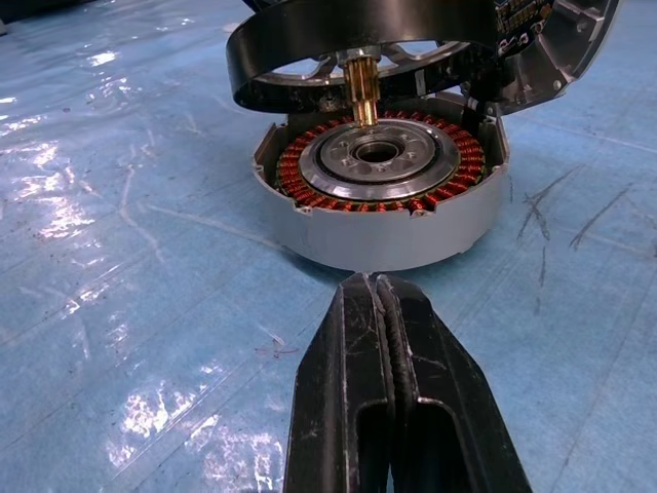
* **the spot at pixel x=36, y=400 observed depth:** 12.5 centimetres
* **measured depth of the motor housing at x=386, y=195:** 13.6 centimetres
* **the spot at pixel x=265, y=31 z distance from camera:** 10.7 centimetres
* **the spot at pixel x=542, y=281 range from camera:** 13.5 centimetres
